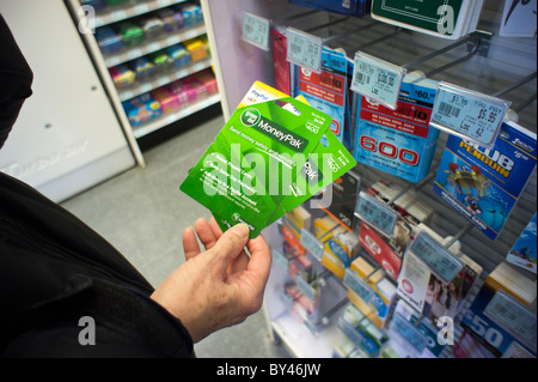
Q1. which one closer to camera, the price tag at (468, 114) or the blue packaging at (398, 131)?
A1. the price tag

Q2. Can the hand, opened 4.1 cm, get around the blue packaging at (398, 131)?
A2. no

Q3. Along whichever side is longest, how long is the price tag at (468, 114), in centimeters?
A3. ~6.5 cm

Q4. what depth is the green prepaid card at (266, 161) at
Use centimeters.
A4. ~48.5 cm

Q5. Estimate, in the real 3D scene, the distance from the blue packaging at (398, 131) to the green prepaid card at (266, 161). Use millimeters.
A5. ~160 mm

